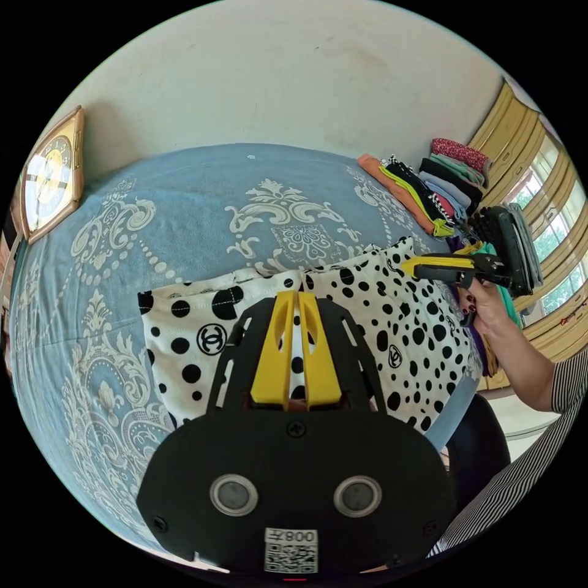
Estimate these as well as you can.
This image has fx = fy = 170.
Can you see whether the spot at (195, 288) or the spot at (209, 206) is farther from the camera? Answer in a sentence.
Of the spot at (195, 288) and the spot at (209, 206), the camera is farther from the spot at (209, 206).
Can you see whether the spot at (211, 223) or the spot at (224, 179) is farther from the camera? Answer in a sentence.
Of the spot at (211, 223) and the spot at (224, 179), the camera is farther from the spot at (224, 179).
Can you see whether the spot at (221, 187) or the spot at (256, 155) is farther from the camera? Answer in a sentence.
Of the spot at (221, 187) and the spot at (256, 155), the camera is farther from the spot at (256, 155).
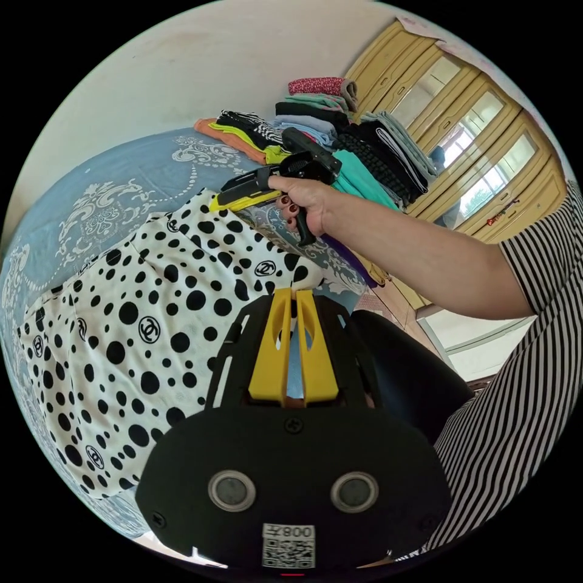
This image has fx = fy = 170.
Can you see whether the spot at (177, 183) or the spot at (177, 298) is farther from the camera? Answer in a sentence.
Of the spot at (177, 183) and the spot at (177, 298), the camera is farther from the spot at (177, 183).
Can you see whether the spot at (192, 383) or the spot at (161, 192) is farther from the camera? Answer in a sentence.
Of the spot at (192, 383) and the spot at (161, 192), the camera is farther from the spot at (161, 192).
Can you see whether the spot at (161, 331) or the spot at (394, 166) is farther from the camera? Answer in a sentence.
Of the spot at (161, 331) and the spot at (394, 166), the camera is farther from the spot at (394, 166).
